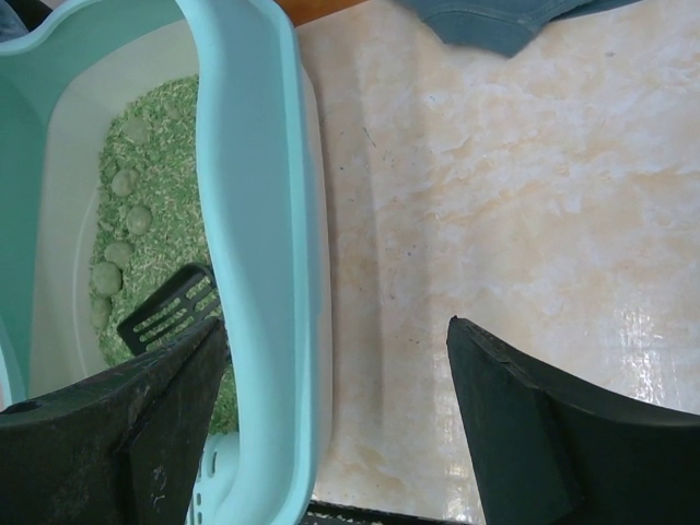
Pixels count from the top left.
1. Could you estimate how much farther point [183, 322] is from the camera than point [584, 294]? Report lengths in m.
about 0.123 m
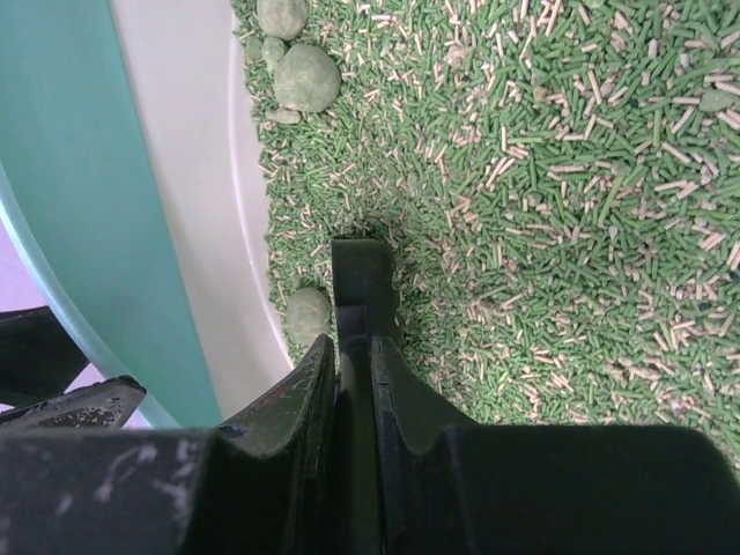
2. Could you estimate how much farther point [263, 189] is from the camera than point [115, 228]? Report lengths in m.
about 0.057 m
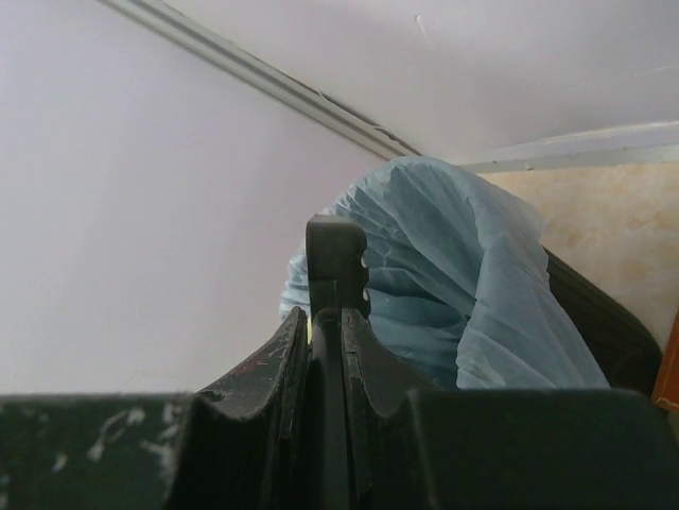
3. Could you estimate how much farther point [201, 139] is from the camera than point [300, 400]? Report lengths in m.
about 0.474 m
